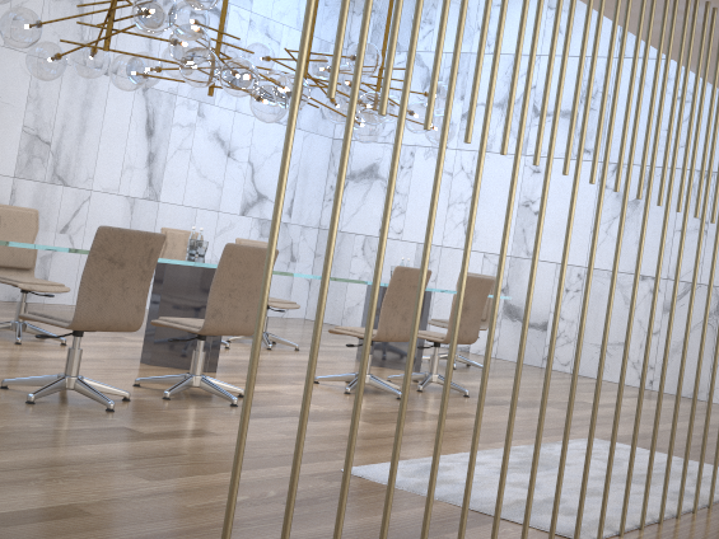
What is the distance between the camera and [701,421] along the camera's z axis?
401 inches

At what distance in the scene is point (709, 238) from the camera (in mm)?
12282

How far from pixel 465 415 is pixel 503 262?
4540 millimetres

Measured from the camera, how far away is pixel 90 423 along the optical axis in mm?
5807

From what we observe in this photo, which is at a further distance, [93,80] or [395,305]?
[93,80]

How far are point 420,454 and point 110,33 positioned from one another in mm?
3587

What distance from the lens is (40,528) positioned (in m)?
3.87

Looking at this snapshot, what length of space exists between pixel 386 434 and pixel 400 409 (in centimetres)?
345

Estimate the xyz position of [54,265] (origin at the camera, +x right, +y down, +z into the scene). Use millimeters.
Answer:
(-3198, -54, 11978)

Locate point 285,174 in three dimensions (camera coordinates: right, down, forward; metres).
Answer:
(-0.19, -0.24, 2.86)

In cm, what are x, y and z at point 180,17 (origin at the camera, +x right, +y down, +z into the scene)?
(-124, -175, 777)

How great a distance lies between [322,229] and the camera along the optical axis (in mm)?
15427

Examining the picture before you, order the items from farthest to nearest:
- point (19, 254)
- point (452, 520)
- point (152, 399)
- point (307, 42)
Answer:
point (19, 254) > point (152, 399) > point (452, 520) > point (307, 42)

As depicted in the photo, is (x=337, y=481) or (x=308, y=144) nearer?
(x=337, y=481)

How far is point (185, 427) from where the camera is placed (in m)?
6.09

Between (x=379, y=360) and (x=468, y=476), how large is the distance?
682 centimetres

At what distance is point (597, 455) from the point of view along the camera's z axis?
7.12 m

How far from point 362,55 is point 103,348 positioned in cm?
631

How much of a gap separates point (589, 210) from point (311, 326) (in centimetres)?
382

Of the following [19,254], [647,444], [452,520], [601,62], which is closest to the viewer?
[452,520]

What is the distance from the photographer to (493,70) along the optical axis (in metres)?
3.63

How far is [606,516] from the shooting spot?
5303 millimetres

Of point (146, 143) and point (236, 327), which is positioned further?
point (146, 143)
